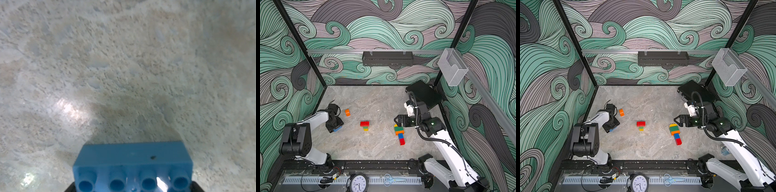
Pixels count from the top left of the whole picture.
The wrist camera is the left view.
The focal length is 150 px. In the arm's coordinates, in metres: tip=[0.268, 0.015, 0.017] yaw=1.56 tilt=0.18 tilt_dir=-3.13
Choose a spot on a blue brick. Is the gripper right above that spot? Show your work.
Blue brick: pixel (133, 180)
Where the gripper would land: (133, 187)
Offset right in the picture ≈ 0.000 m
Offset up in the picture ≈ 0.014 m
Picture right, in the arm's axes = (cos(yaw), sin(yaw)) = (cos(1.56), sin(1.56)) = (0.011, 1.000)
Picture up, in the arm's axes = (-sin(yaw), cos(yaw)) = (-1.000, 0.011)
Move = offset right · picture right + offset up · picture up = 0.000 · (0.011, 1.000) + 0.014 · (-1.000, 0.011) = (-0.014, 0.000) m
Goal = tip + move = (0.268, 0.015) + (-0.014, 0.000) = (0.254, 0.015) m
Distance to move = √((-0.014)² + 0.000²) = 0.014 m
Lined up (within 0.02 m)? 0.014 < 0.02, so yes
